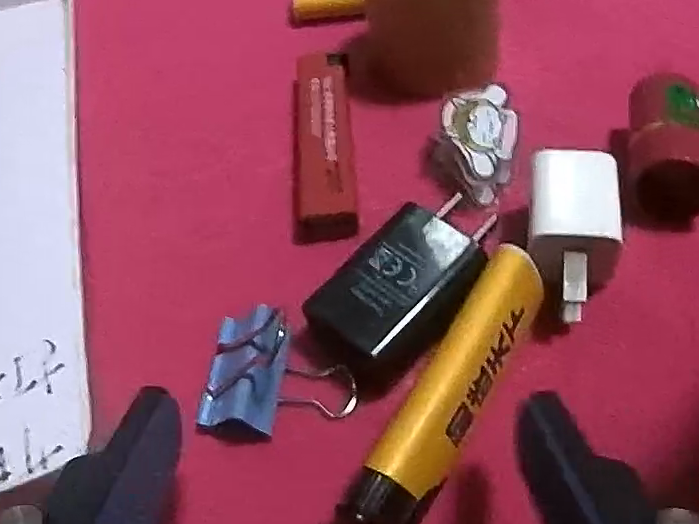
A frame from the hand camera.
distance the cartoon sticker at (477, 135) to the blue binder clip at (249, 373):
0.100 meters
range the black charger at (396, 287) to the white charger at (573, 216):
0.050 meters
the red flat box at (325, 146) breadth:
0.019 meters
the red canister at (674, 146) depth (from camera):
0.160 meters
